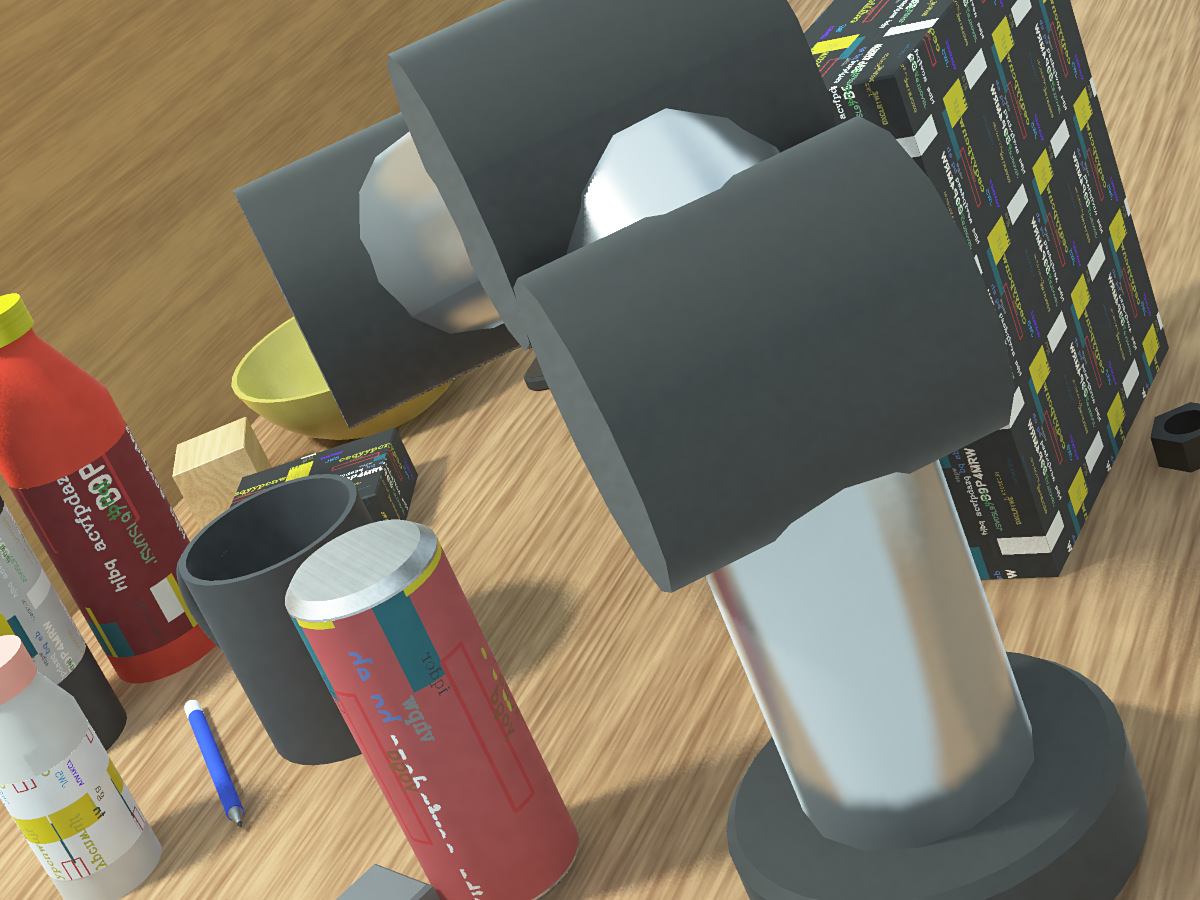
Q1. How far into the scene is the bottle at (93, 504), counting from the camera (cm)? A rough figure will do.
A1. 92

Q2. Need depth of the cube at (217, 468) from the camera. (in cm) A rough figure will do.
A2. 106

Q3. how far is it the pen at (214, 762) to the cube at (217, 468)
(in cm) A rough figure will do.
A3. 24

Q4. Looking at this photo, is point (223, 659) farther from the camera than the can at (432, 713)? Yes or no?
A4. yes

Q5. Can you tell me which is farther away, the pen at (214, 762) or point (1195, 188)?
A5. point (1195, 188)

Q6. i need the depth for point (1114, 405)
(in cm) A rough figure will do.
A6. 81

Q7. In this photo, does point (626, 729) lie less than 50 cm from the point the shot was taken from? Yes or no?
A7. no

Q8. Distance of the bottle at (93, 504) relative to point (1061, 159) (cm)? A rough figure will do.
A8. 44

